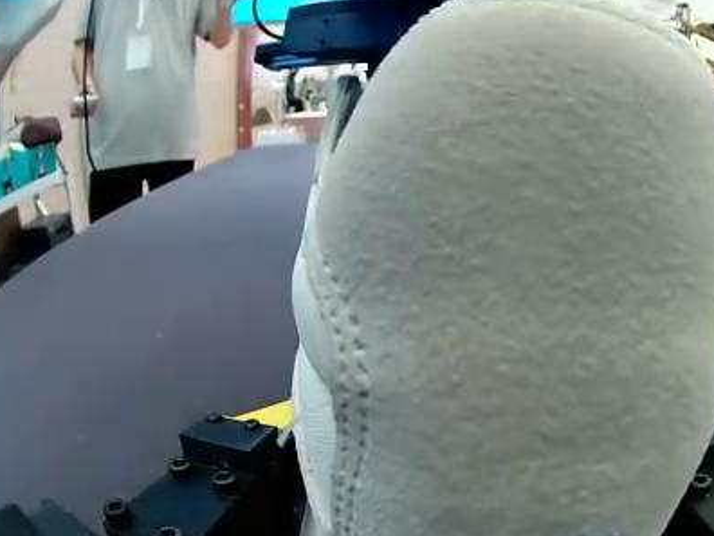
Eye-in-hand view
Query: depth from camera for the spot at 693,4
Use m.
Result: about 3.18 m
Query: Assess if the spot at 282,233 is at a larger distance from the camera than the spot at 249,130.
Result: nope
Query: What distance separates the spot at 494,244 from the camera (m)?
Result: about 0.04 m
